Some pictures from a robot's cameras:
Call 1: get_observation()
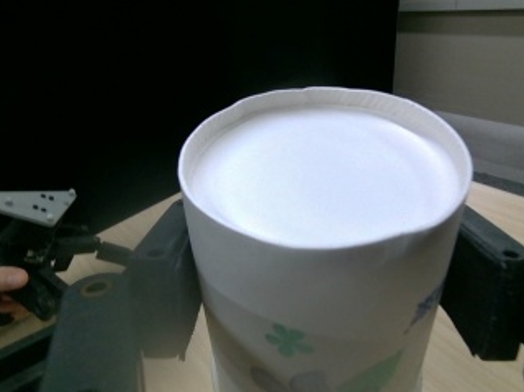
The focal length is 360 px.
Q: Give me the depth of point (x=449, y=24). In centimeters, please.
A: ~147 cm
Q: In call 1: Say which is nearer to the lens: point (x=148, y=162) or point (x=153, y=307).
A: point (x=153, y=307)
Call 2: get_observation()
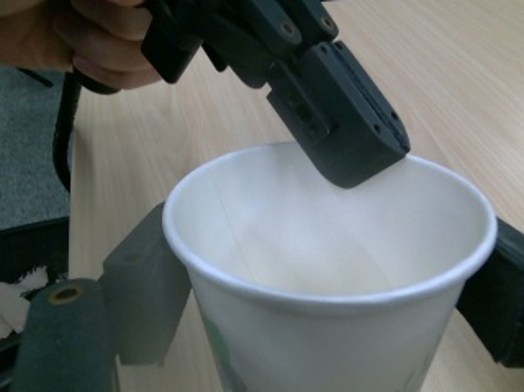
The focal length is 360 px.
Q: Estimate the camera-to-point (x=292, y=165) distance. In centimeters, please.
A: ~10 cm
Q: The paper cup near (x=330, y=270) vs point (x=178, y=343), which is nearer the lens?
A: the paper cup near (x=330, y=270)
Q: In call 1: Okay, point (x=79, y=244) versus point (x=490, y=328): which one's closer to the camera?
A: point (x=490, y=328)
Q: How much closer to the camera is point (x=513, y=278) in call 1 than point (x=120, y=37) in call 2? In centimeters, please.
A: 8 cm
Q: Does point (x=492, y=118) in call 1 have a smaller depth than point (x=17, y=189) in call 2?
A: no
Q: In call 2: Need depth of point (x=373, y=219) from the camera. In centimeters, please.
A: ~10 cm
